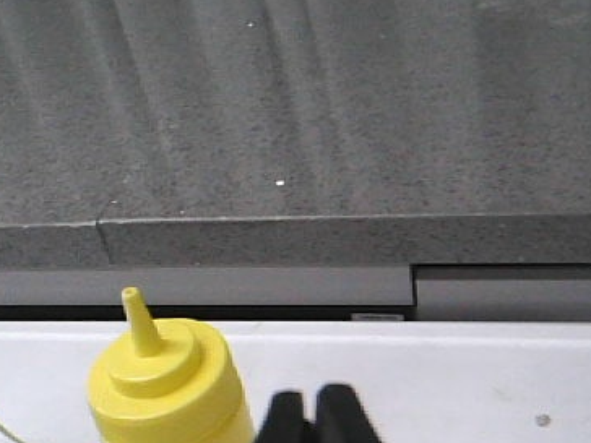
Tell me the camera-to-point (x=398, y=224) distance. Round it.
53 cm.
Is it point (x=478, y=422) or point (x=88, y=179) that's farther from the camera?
Point (x=88, y=179).
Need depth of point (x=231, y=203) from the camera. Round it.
58 cm.
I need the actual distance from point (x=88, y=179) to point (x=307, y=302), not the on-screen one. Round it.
20 cm.
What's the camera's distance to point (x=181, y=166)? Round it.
64 cm.
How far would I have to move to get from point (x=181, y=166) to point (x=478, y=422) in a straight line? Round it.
31 cm.
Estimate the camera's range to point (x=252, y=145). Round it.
66 cm.
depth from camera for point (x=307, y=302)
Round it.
61 cm.
